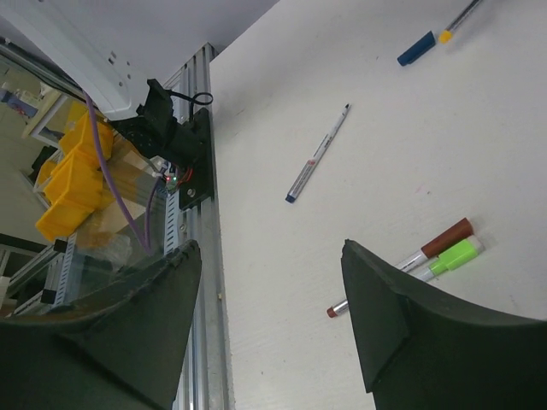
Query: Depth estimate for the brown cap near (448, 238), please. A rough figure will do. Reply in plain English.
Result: Approximately 26 cm.
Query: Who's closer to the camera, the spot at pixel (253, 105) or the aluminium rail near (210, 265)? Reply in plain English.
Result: The aluminium rail near (210, 265), I think.
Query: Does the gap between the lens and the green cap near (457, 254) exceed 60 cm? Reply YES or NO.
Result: NO.
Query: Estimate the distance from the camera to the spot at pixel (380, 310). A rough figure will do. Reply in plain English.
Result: 10 cm, roughly.
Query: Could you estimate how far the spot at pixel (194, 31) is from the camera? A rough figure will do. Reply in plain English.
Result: Approximately 70 cm.
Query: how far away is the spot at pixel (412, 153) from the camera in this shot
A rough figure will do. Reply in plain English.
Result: 32 cm.
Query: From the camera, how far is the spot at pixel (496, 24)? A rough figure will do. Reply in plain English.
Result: Its depth is about 31 cm.
